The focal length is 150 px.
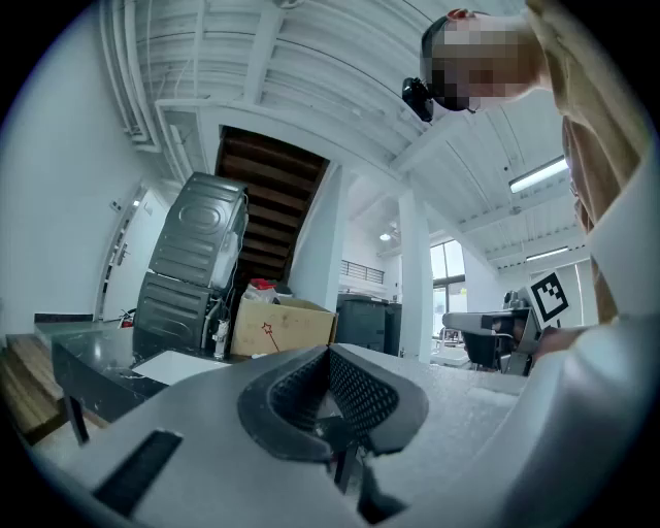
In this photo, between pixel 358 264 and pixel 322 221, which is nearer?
pixel 322 221

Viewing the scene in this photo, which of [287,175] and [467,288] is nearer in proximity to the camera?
[287,175]

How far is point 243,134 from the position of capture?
138.2 cm

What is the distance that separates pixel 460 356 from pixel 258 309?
194.3 centimetres

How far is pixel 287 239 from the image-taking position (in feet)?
7.799

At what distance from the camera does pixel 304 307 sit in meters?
1.417

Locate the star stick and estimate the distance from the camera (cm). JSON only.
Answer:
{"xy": [269, 333], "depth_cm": 73.1}

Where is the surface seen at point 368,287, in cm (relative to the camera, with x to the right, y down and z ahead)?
(120.5, 70.7, 485.5)

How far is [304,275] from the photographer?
1.910 m

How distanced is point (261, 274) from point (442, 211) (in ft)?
10.671

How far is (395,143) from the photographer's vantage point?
1453mm

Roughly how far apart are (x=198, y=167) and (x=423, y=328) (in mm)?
3497

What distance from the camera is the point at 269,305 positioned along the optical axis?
2.492 ft

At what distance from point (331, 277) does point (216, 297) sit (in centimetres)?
88.1

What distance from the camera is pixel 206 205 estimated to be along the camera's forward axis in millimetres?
952

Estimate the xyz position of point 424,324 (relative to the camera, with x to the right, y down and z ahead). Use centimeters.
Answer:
(86.7, 55.1, 127.0)

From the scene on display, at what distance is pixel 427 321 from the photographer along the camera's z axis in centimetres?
130.0

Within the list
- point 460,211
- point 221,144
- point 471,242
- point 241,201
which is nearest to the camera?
point 241,201
